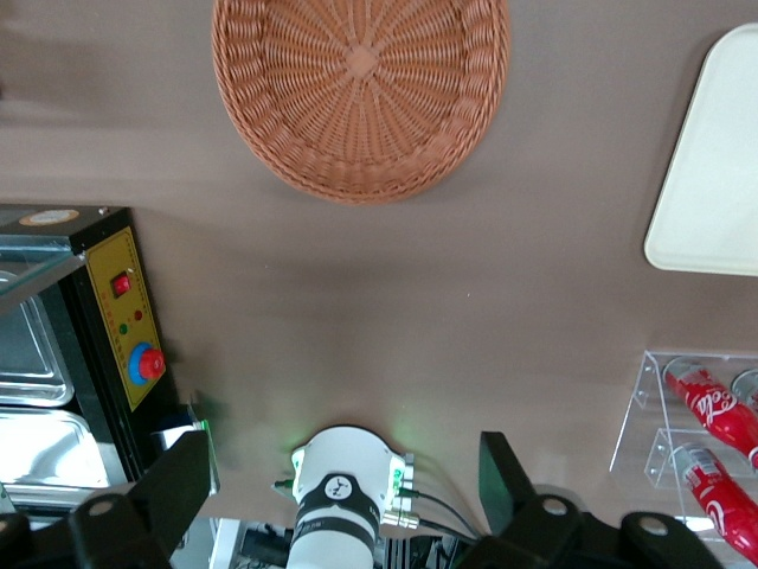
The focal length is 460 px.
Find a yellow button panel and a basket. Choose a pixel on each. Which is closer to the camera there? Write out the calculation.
Yellow button panel: pixel (124, 320), depth ≈ 57.9 cm
Basket: pixel (361, 89), depth ≈ 50.6 cm
Depths: 50.6 < 57.9
Closer: basket
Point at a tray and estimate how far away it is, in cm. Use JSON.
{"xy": [712, 178], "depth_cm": 52.8}
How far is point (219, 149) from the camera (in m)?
0.554
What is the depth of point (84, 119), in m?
0.549
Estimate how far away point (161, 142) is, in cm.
55.5
